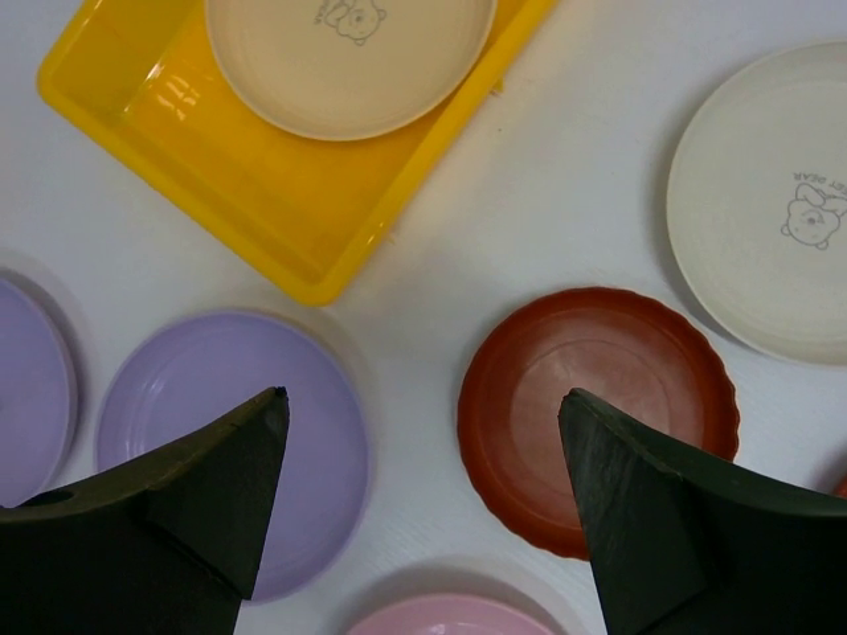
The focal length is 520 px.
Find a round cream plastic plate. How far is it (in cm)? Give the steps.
Pixel: (757, 195)
Edges: (757, 64), (757, 347)
Apparent span = 347 − 64 = 283 px
Actual span ≈ 17.7 cm
Depth = focal length × actual span / apparent span = 520 × 17.7 / 283 = 32.5 cm
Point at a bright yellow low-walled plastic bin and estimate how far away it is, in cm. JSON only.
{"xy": [305, 208], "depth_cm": 37.0}
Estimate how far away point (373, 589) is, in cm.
35.9
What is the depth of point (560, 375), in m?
0.346
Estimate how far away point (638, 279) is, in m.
0.343
